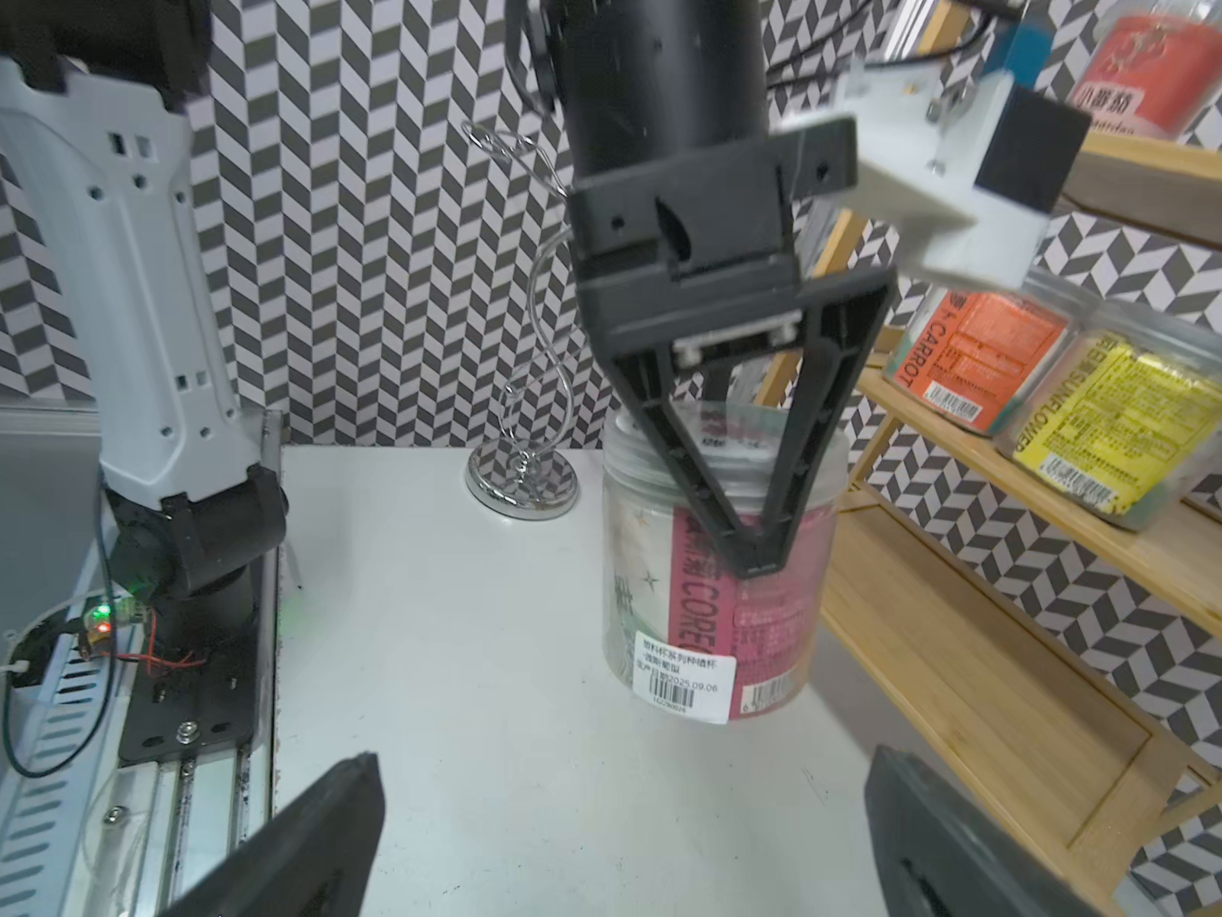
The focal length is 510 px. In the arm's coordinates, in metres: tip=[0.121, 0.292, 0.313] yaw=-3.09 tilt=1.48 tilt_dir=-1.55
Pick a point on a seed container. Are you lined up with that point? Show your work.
Seed container: at (710, 605)
Spot straight below the gripper: below the picture
Error right in the picture ≈ 0.038 m
Error up in the picture ≈ 0.063 m
Picture right, in the arm's axes = (cos(yaw), sin(yaw)) = (cos(-3.09), sin(-3.09)) = (-0.999, -0.052)
Picture up, in the arm's axes = (-sin(yaw), cos(yaw)) = (0.052, -0.999)
Move = error right × picture right + error up × picture up = 0.038 × (-0.999, -0.052) + 0.063 × (0.052, -0.999) = (-0.035, -0.065) m
New position = tip + move = (0.121, 0.292) + (-0.035, -0.065) = (0.086, 0.227) m
Length of the move = √((-0.035)² + (-0.065)²) = 0.074 m
Lined up (within 0.02 m)? 0.074 ≥ 0.02, so no
